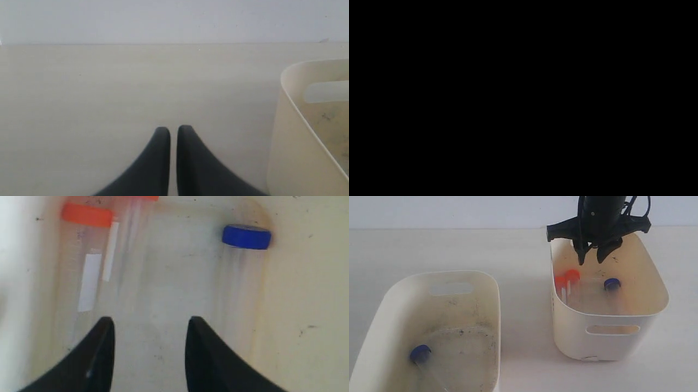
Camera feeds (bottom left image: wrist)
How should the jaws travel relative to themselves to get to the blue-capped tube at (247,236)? Right: 7.0 cm; up: 1.1 cm; forward: 10.7 cm.
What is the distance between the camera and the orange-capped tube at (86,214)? 21.4 cm.
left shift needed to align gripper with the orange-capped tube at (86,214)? Yes.
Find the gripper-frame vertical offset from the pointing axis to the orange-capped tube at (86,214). Up: 2.7 cm.
